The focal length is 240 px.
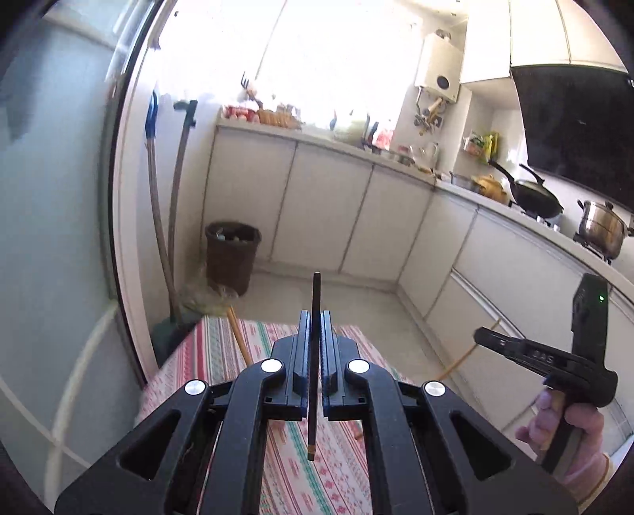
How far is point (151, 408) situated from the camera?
1.019 feet

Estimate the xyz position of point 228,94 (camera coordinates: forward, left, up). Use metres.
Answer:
(0.976, 0.449, 0.831)

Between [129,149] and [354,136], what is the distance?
1.488 meters

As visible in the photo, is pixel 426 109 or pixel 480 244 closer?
pixel 480 244

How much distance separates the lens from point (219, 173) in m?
1.087

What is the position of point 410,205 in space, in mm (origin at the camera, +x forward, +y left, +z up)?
(1302, -531, 302)

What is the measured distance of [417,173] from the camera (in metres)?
1.211

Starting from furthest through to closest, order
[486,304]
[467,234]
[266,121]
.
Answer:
1. [266,121]
2. [467,234]
3. [486,304]

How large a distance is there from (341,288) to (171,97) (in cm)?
129.0

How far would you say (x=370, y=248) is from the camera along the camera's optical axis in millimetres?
1389

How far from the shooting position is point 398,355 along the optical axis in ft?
3.404

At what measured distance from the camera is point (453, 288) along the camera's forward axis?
1027 mm

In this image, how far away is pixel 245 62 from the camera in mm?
1008

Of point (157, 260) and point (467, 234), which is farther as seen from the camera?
point (467, 234)

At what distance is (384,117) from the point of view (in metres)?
1.606

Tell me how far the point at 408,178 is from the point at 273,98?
1.089 m

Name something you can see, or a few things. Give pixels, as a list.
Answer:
- black chopstick (314, 300)

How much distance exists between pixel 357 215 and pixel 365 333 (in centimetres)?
61.7
